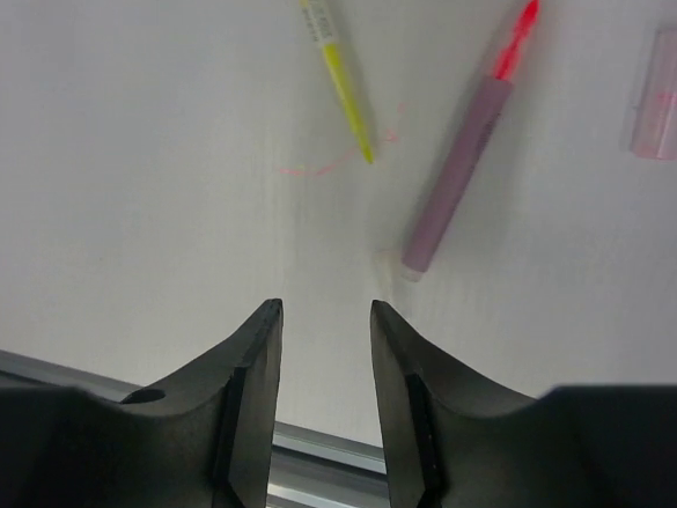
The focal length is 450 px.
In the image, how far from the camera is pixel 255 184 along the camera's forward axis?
0.639 feet

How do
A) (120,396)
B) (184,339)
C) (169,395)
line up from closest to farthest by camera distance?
(169,395)
(184,339)
(120,396)

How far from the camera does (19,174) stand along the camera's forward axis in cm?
22.4

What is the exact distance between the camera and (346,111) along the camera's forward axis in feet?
0.555

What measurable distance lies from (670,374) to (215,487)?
18.9cm

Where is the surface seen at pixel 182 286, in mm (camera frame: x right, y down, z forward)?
(-78, 16, 224)

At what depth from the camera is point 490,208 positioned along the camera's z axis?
0.175 m

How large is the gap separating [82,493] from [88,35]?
0.686ft

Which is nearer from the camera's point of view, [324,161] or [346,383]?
[324,161]

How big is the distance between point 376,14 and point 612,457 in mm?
163

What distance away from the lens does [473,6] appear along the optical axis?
0.502 feet

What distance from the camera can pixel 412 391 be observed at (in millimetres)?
78

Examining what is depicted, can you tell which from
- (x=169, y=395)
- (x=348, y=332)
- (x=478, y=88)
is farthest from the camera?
(x=348, y=332)

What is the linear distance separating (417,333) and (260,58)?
0.125 metres

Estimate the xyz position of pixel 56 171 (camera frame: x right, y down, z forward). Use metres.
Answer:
(-0.138, -0.040, 0.218)

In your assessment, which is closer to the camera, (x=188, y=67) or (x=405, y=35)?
(x=405, y=35)

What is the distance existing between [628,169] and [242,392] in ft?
0.500

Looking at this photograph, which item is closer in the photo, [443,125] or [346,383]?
[443,125]

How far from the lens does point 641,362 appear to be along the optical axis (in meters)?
0.181

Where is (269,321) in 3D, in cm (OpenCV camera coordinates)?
(-1.9, 1.8, 12.2)

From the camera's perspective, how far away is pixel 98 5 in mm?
184

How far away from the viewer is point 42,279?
0.805 feet

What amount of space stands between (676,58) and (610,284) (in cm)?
7.9
